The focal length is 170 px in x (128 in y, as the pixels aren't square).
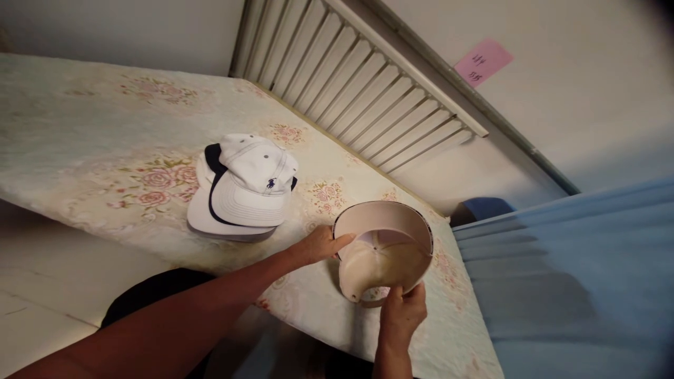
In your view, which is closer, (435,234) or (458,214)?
(435,234)

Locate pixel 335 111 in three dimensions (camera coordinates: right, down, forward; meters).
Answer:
(-0.001, -0.542, 0.883)

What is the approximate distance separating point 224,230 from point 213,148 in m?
0.220

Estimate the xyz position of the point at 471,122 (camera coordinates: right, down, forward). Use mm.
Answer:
(582, -387, 729)

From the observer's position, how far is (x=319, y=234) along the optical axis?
0.930ft

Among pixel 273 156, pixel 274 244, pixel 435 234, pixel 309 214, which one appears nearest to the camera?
pixel 273 156

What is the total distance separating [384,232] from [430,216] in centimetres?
72.0

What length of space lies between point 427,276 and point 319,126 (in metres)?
1.028

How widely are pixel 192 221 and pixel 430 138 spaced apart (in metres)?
0.983

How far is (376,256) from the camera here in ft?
1.397

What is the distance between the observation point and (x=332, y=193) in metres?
0.591

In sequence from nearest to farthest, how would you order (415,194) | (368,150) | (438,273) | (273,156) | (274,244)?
1. (273,156)
2. (274,244)
3. (438,273)
4. (368,150)
5. (415,194)

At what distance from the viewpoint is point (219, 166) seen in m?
0.334

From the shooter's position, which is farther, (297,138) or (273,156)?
(297,138)

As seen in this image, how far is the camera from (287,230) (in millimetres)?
396

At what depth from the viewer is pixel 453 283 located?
644 millimetres

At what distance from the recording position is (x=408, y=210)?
26.5cm

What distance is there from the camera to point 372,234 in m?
0.411

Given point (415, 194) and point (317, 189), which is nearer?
point (317, 189)

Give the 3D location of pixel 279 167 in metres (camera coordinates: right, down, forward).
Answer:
(-0.108, -0.056, 0.323)

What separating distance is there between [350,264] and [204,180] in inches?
15.80

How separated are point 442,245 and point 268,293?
32.23 inches

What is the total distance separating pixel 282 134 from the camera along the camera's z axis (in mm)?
661
